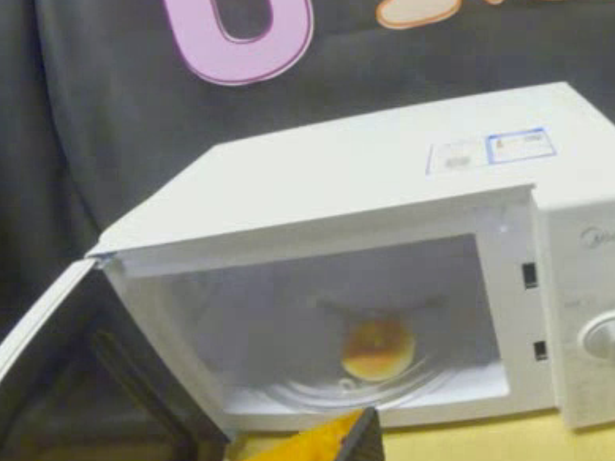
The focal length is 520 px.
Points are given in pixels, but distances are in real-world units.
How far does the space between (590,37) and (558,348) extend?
0.532 meters

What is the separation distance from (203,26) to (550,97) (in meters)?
0.593

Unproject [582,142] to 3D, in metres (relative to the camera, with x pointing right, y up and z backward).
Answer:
(0.189, 0.071, -0.304)

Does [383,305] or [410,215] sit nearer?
[410,215]

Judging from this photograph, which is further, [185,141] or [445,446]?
[185,141]

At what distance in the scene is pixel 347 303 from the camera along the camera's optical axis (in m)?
0.582

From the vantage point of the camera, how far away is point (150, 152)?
3.026ft

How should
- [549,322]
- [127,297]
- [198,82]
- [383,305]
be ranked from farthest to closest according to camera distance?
[198,82] > [383,305] > [127,297] > [549,322]

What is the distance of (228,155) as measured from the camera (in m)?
0.548

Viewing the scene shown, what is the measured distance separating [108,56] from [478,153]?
2.557ft

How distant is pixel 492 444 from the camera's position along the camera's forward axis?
382 millimetres

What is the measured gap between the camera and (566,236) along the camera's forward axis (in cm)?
25.6

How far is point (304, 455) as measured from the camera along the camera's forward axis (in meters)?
0.123

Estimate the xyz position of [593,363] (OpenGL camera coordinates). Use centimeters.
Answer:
(19.4, -11.2, -29.9)

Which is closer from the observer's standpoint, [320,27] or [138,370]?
[138,370]

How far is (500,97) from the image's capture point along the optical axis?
46.0 cm

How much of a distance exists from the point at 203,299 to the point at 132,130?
20.65 inches

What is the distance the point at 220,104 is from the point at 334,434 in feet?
2.557

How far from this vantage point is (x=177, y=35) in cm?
78.8

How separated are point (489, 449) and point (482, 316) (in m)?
0.158

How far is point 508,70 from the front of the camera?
0.635 m

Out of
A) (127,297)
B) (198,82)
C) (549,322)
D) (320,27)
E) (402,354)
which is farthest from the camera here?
(198,82)

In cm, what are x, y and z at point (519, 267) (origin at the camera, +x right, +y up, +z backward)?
(14.0, -2.9, -31.0)
